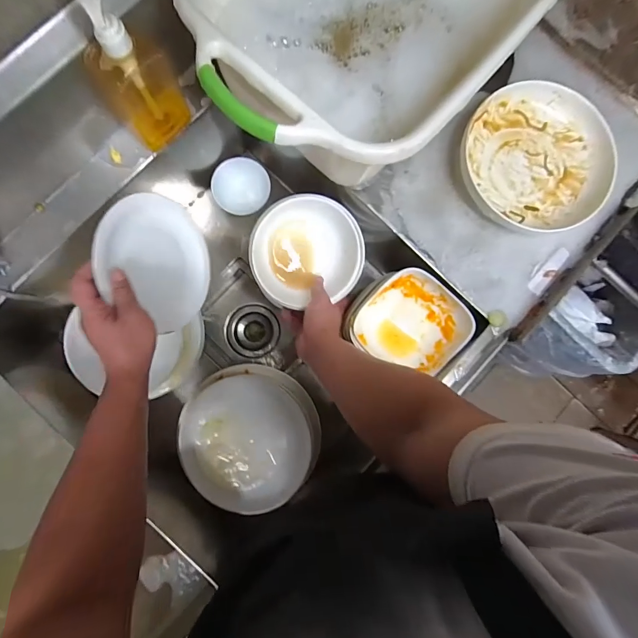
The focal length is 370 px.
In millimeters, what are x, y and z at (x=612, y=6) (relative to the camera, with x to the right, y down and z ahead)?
(476, -510, 600)

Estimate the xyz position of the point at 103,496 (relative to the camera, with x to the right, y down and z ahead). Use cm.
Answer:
(-21.0, 17.1, 35.7)

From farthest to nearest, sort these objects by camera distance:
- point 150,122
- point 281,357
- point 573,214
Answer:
point 281,357, point 573,214, point 150,122

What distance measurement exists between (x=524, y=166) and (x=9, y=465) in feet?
3.225

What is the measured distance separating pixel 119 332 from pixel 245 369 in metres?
0.300

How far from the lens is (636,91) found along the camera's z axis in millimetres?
589

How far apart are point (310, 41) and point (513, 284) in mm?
444

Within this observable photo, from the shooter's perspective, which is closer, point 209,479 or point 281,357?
point 209,479

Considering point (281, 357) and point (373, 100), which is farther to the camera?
point (281, 357)

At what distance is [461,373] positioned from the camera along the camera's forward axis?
1.819ft

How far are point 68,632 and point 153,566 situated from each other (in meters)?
0.332

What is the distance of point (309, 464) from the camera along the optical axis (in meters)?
0.621

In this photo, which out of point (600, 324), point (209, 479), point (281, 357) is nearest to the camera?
point (209, 479)

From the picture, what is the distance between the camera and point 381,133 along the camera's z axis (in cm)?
46.7

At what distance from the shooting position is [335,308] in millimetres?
588

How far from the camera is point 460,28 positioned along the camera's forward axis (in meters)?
0.474

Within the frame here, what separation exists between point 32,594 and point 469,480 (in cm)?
35.4

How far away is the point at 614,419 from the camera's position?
1531mm

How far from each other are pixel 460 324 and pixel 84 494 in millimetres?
520

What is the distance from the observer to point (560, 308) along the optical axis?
88.2 centimetres

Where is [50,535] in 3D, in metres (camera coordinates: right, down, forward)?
(-0.239, 0.191, 0.326)

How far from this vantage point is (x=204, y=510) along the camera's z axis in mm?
623

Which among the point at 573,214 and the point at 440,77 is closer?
the point at 440,77
